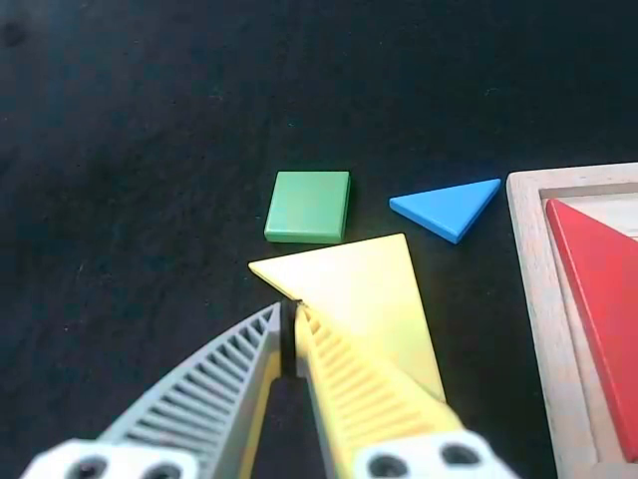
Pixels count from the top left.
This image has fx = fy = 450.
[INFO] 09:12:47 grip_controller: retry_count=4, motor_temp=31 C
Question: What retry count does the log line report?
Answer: The log line reports a retry count of 4.

Question: Can you tell me which is farther away, the spot at pixel <130, 104> or the spot at pixel <503, 300>?
Answer: the spot at pixel <130, 104>

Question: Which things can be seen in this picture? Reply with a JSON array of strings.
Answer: ["green square block", "blue triangle", "yellow triangle", "red piece", "wooden tray", "gripper fingers"]

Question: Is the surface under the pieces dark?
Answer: Yes, it is dark.

Question: Who's closer to the camera, the spot at pixel <116, 371> or the spot at pixel <134, 439>?
Answer: the spot at pixel <134, 439>

Question: The large yellow triangle at <369, 289> is it farther from camera than the spot at pixel <600, 62>?
Answer: no

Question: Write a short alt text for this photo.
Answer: A gripper reaches toward colourful flat shapes on a dark surface beside a wooden tray.

Question: Looking from the camera, how much further away is the spot at pixel <362, 211> than the spot at pixel <584, 448>?
Answer: 6.2 cm

